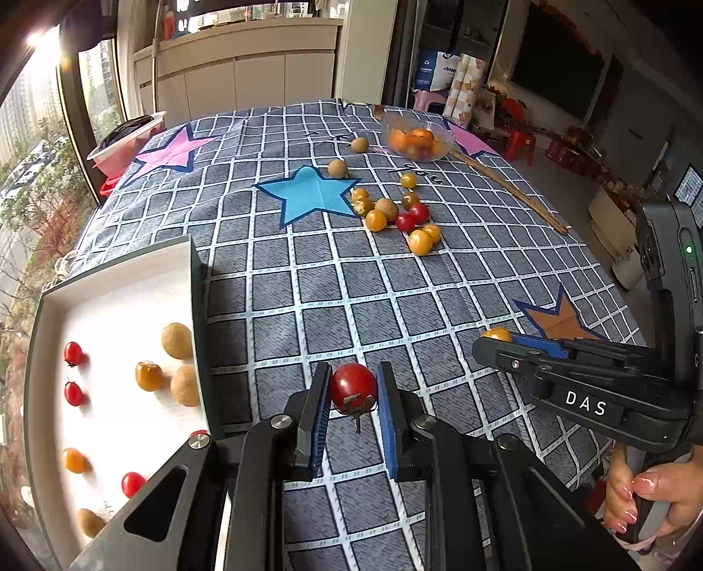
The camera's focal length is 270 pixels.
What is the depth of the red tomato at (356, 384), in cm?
11.2
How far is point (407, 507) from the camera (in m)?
0.133
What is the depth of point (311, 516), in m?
0.125
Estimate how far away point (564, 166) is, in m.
2.259
